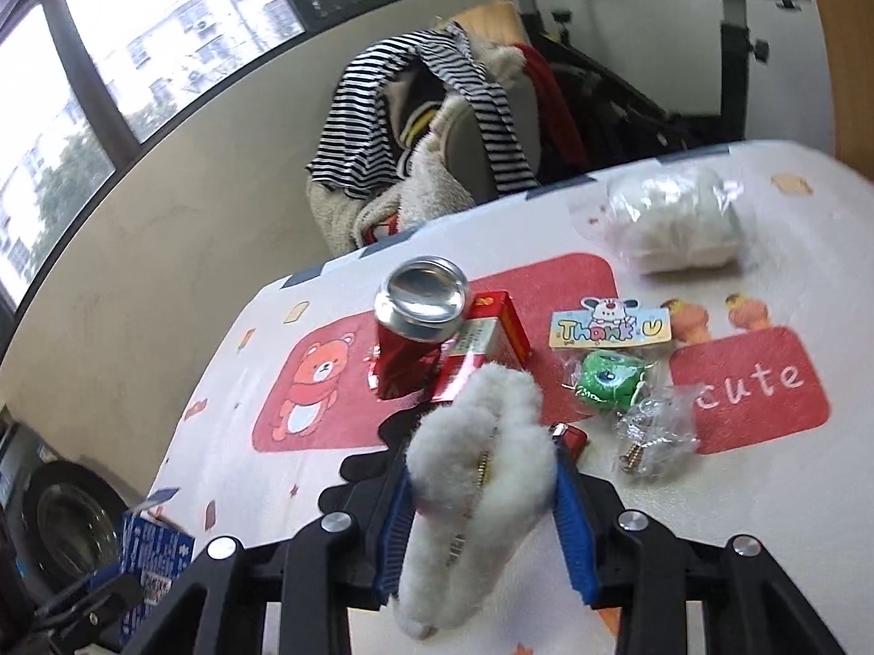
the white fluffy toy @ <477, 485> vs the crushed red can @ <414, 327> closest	white fluffy toy
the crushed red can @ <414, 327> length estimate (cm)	9.8
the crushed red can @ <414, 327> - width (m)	0.045
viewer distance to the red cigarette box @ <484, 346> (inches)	8.8
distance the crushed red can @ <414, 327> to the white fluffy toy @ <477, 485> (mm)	126
